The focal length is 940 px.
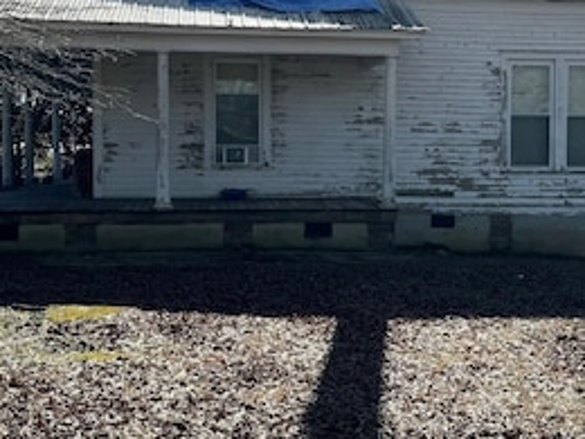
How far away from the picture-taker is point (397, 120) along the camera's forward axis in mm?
13478

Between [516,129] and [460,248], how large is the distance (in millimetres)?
1991

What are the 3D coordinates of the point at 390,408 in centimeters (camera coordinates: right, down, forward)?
(62, 118, 592)

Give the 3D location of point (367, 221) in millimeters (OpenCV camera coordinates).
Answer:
(997, 23, 12288)

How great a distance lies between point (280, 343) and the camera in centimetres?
774

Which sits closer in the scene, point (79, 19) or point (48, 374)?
point (48, 374)

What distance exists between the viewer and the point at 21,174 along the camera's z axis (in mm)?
20778

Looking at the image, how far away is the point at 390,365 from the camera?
705 cm

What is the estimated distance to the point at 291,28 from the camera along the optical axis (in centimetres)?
1152

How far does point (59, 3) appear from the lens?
11779 millimetres

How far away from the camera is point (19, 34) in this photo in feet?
26.1

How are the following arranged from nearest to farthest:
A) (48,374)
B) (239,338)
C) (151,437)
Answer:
(151,437)
(48,374)
(239,338)

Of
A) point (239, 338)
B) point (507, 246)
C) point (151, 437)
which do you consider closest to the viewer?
point (151, 437)

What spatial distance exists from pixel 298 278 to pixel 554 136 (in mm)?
5148

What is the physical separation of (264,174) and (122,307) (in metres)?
4.60

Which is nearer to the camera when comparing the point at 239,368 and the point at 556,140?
the point at 239,368

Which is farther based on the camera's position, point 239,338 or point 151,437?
point 239,338

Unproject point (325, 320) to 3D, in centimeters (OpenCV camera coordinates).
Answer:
(31, 92, 868)

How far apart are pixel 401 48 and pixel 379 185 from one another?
1997mm

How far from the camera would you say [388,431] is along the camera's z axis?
5.46 metres

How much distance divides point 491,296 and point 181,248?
3958 mm

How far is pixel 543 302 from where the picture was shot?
9976mm

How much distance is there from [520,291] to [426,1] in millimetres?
4952
